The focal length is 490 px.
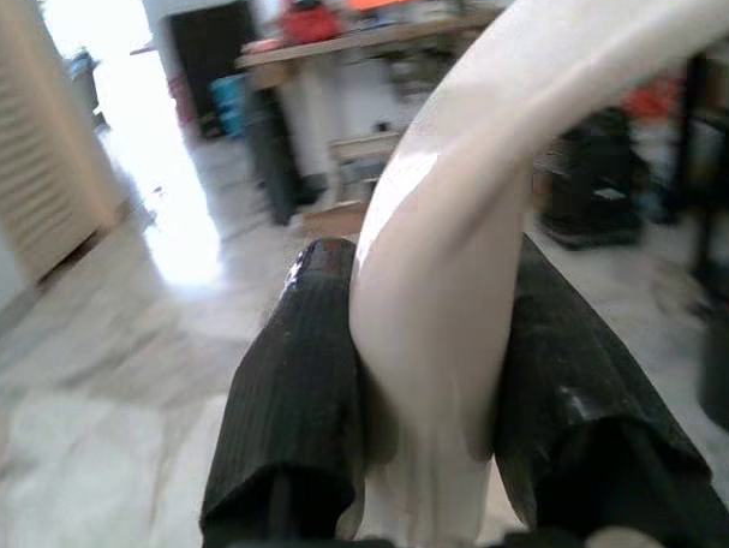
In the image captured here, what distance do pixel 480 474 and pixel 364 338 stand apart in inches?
1.22

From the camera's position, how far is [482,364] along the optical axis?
0.203ft

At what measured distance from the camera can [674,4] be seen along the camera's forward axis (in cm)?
5.5

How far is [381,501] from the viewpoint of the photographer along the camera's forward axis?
0.253ft

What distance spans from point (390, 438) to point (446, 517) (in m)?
0.020

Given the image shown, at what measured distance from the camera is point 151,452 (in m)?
1.086

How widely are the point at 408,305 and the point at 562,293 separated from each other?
27mm

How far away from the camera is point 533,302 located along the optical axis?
6.7cm

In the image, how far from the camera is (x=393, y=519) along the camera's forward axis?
0.257 feet

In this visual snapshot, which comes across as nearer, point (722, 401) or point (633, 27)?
point (633, 27)

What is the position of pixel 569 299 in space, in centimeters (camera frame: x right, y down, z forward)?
(2.9, 0.4, 6.9)

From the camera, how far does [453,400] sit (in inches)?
2.49

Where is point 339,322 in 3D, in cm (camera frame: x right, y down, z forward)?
(-0.3, 0.6, 6.6)

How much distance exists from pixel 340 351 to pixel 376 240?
16 mm

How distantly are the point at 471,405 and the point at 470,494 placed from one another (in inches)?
0.78

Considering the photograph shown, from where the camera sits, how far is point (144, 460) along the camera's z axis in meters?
1.067

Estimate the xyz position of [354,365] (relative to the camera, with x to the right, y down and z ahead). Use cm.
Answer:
(-0.1, 1.2, 6.3)

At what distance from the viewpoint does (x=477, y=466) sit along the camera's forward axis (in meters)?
0.072

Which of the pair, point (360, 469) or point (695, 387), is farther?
point (695, 387)

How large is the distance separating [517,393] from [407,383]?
15mm

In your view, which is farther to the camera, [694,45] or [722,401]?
[722,401]
